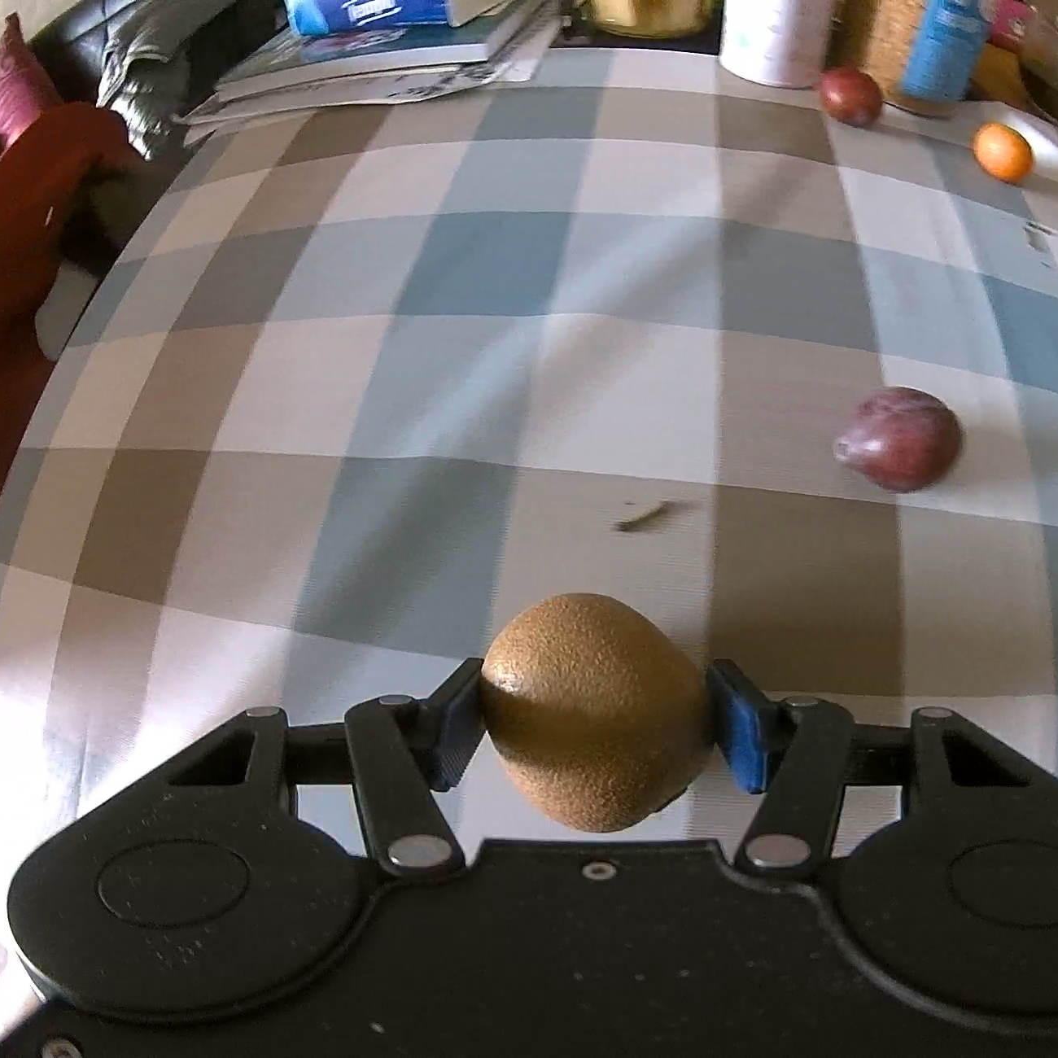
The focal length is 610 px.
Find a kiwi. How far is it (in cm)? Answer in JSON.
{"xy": [592, 719], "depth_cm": 11.9}
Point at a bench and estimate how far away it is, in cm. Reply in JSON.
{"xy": [514, 325], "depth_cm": 21.9}
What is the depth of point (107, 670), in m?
0.173
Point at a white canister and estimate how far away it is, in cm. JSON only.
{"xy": [772, 41], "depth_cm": 26.0}
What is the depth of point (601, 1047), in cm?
3.5
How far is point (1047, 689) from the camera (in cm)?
16.3
